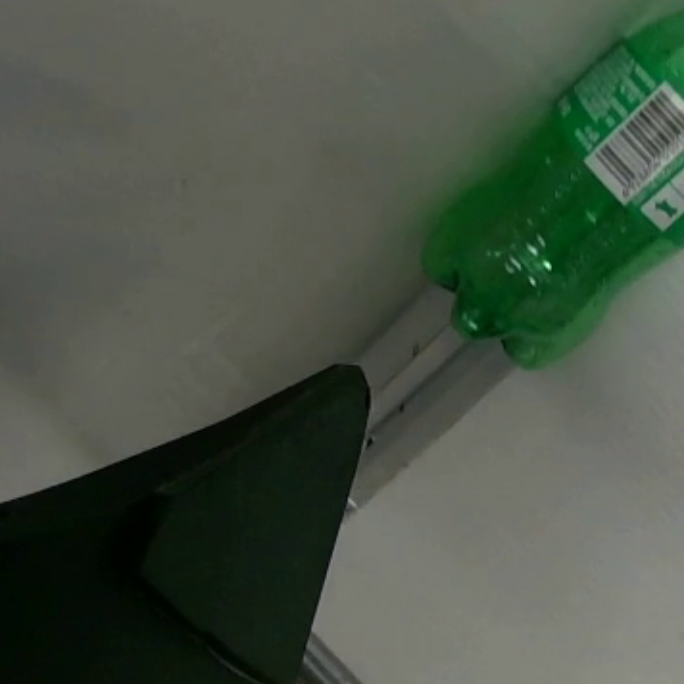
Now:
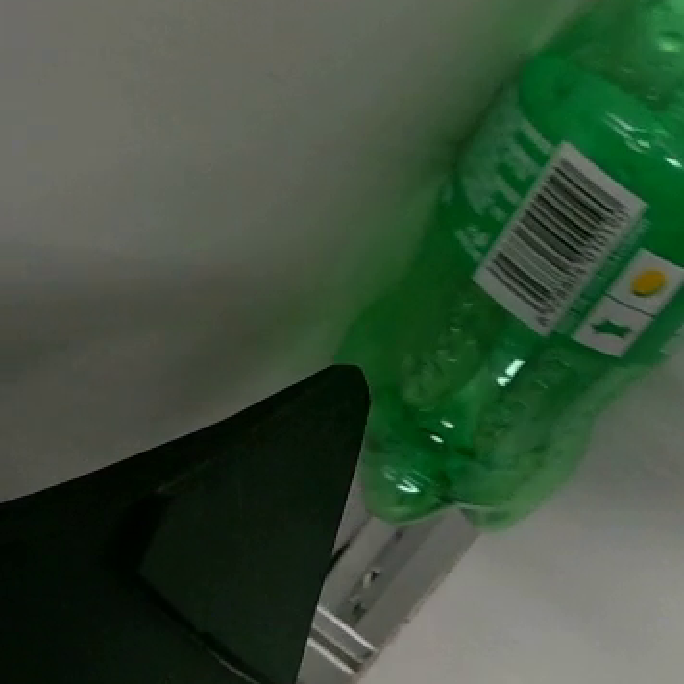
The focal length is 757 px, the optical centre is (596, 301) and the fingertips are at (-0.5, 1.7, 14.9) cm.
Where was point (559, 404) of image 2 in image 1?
[615, 259]
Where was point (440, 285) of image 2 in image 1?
[553, 166]
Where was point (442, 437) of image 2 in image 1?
[519, 270]
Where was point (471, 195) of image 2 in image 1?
[590, 109]
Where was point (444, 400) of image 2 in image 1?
[532, 242]
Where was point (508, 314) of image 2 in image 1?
[601, 187]
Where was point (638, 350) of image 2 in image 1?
[676, 229]
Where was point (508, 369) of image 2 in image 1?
[592, 220]
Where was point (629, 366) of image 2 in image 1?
[666, 241]
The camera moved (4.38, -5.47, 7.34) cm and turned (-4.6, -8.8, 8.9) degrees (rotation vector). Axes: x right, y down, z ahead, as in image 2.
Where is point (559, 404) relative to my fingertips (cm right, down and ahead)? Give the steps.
Match in image 1: (615, 259)
Lens distortion: small
Without the rotation = (615, 259) rotated by (4.6, 8.8, -8.9) degrees = (721, 185)
Parallax in y = 185 - 404 = -219 px
Pixels from centre = 185 - 301 = -116 px
Depth = (focal length × move down - pixels from centre × move ahead) / parallax = (757 × (-5.47) - (-116) × 7.34) / (-219) = (-4140.79 - (-851.44)) / (-219) = -3289.35 / (-219) = 15.0 cm
Right of the camera = (x - centre x) × depth / focal length = (559 - 596) × 15.0 / 757 = -0.7 cm
Down from the camera = (y - centre y) × depth / focal length = (404 - 301) × 15.0 / 757 = 2.0 cm
Offset = (right, down, depth) - fingertips = (-0.7, 2.0, 15.0) - (-0.5, 1.7, 14.9) = (-0.2, 0.3, 0.1) cm
Between the fingers? yes
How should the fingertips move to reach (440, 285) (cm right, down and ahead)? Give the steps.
Match in image 1: (553, 166)
Lens distortion: small
Without the rotation = (553, 166) rotated by (4.6, 8.8, -8.9) degrees = (644, 102)
Parallax in x = 644 - 440 = 204 px
Pixels from centre = 644 - 596 = 48 px
Depth = (focal length × move right - pixels from centre × move ahead) / parallax = (757 × 4.38 - 48 × 7.34) / 204 = (3315.66 - 352.32) / 204 = 2963.34 / 204 = 14.5 cm
Right of the camera = (x - centre x) × depth / focal length = (440 - 596) × 14.5 / 757 = -3.0 cm
Down from the camera = (y - centre y) × depth / focal length = (285 - 301) × 14.5 / 757 = -0.3 cm
Offset = (right, down, depth) - fingertips = (-3.0, -0.3, 14.5) - (-0.5, 1.7, 14.9) = (-2.5, -2.0, -0.4) cm
Between the fingers? maybe
